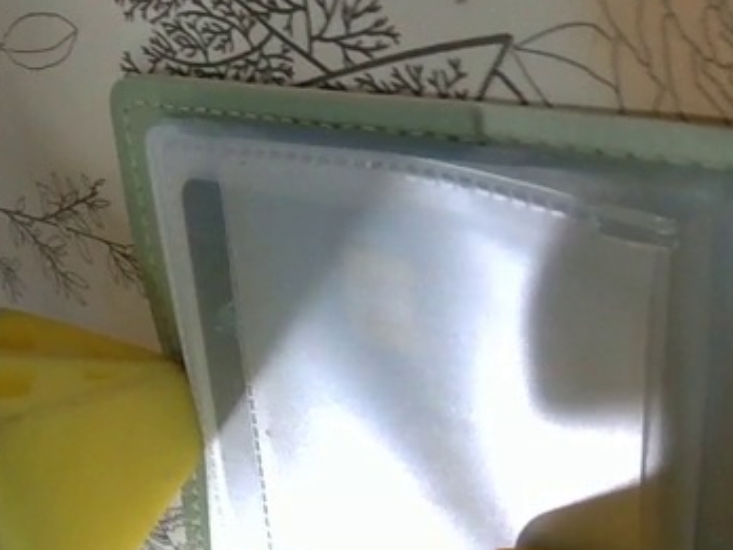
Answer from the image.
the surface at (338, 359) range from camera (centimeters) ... 10
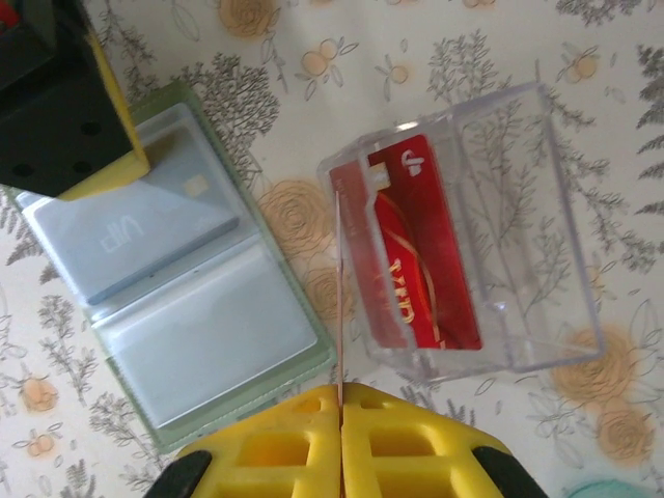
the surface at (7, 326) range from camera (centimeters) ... 21
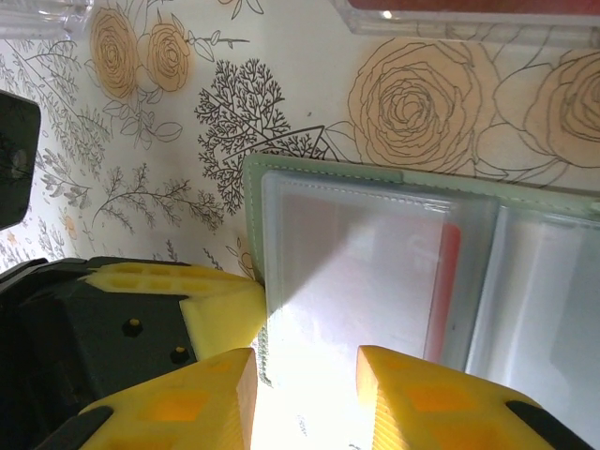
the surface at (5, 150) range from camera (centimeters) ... 11
